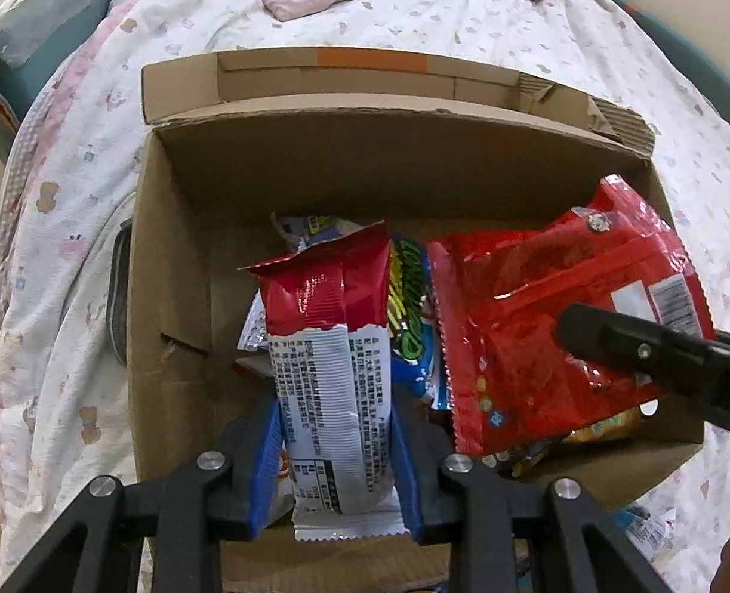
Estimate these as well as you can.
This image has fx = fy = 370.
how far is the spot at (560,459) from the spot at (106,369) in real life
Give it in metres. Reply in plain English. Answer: The straight-line distance between the spot at (106,369) and the spot at (560,459) is 0.297 metres.
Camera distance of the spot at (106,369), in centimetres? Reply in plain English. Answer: The depth of the spot at (106,369) is 20.1 centimetres.
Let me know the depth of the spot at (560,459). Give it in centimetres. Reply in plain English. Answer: Relative to the camera, the spot at (560,459) sits at a depth of 18.3 centimetres.
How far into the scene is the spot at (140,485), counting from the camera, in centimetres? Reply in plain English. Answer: The camera sees the spot at (140,485) at a depth of 6.5 centimetres.
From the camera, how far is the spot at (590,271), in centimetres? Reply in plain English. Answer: In this image, the depth of the spot at (590,271) is roughly 12.8 centimetres.
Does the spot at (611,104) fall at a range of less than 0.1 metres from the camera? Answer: No.
